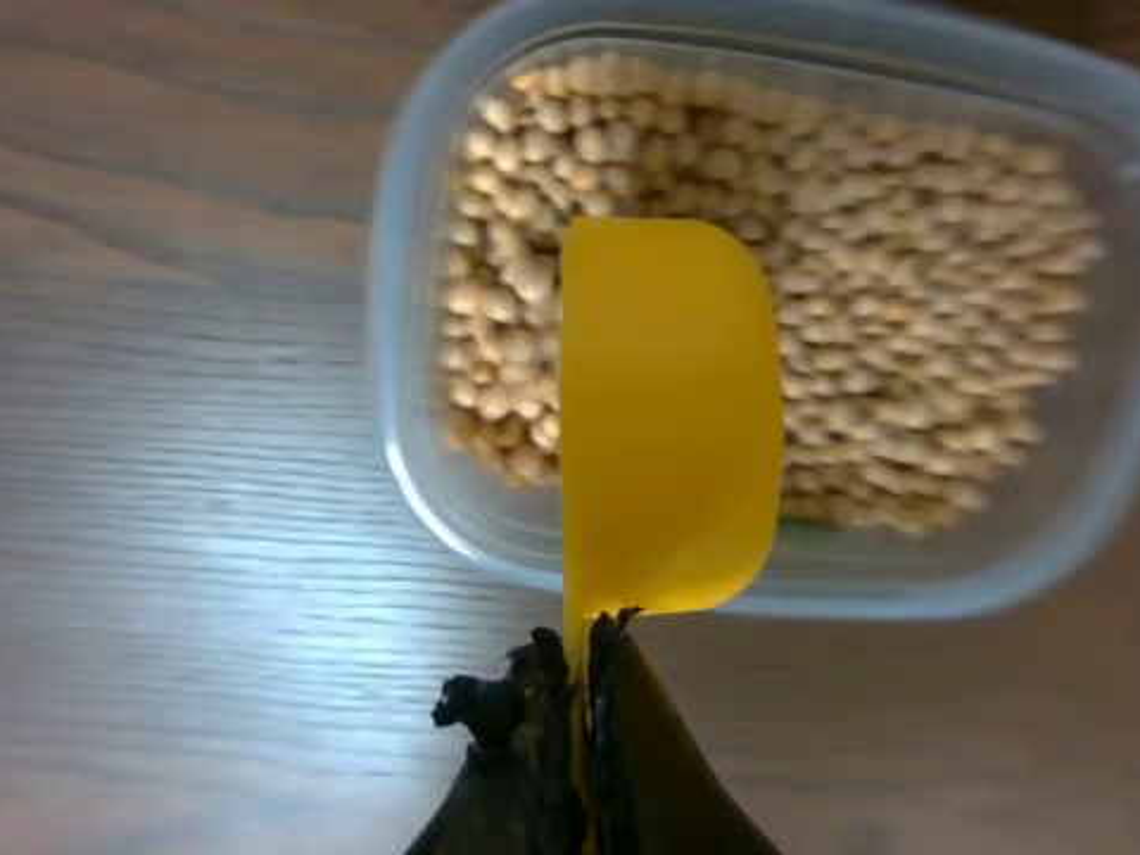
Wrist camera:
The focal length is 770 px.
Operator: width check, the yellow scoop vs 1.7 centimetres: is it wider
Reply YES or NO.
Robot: YES
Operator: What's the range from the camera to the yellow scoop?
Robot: approximately 10.9 centimetres
